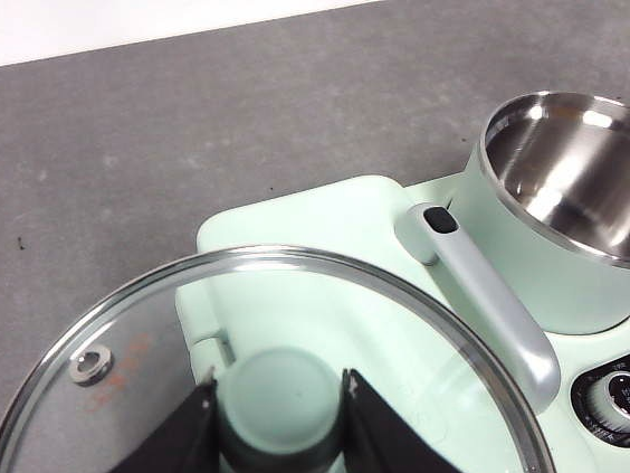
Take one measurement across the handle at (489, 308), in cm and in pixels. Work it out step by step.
Actual span ≈ 13.6 cm
Edges: (410, 208), (557, 393)
Span in the image = √((557 - 410)² + (393 - 208)²) = 236 px
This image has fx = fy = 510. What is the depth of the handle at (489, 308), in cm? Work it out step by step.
Distance from the camera = focal length × actual span / span in the image = 510 × 13.6 / 236 = 29.4 cm
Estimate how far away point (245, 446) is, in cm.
10.1
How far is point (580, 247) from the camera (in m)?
0.292
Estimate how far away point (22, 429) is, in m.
0.149
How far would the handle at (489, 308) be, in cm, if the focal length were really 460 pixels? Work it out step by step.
Distance from the camera = focal length × actual span / span in the image = 460 × 13.6 / 236 = 26.5 cm
